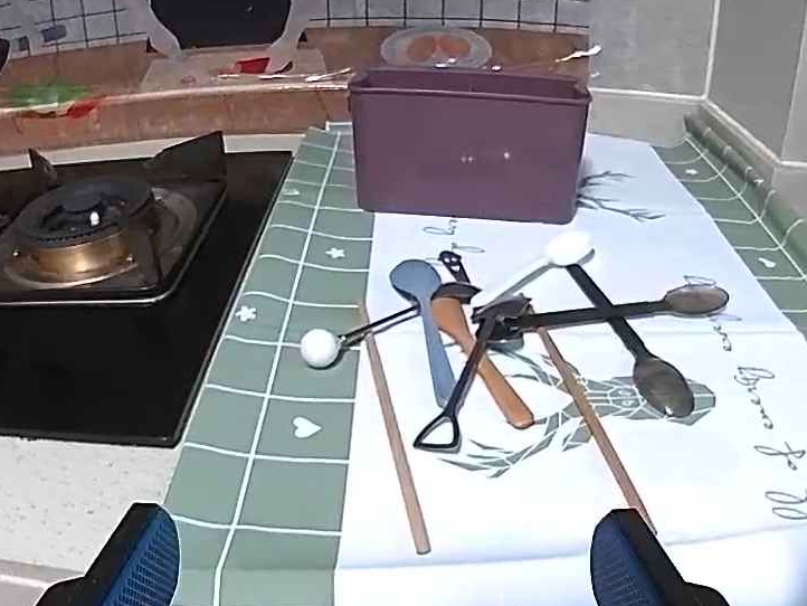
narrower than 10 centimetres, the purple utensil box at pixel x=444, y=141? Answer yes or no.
No
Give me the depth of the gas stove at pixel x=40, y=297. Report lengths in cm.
45.3 centimetres
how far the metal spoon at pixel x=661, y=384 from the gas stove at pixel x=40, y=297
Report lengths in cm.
41.8 centimetres
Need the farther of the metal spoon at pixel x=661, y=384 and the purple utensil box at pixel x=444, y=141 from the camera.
The purple utensil box
